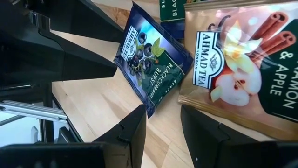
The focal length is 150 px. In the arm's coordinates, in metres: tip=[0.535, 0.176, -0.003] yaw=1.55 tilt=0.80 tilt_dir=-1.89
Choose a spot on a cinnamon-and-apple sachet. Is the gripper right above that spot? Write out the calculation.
Cinnamon-and-apple sachet: pixel (237, 65)
Where the gripper would land: (166, 110)
Error right in the picture ~ 0.044 m
Error up in the picture ~ 0.033 m
Picture right, in the arm's axes = (cos(yaw), sin(yaw)) = (cos(1.55), sin(1.55)) = (0.021, 1.000)
Picture up, in the arm's axes = (-sin(yaw), cos(yaw)) = (-1.000, 0.021)
Move = error right * picture right + error up * picture up = 0.044 * (0.021, 1.000) + 0.033 * (-1.000, 0.021) = (-0.032, 0.045) m
Target = tip + move = (0.535, 0.176) + (-0.032, 0.045) = (0.503, 0.221) m
Length of the move = sqrt((-0.032)**2 + 0.045**2) = 0.055 m
Lined up (within 0.02 m)? 0.055 >= 0.02, so no
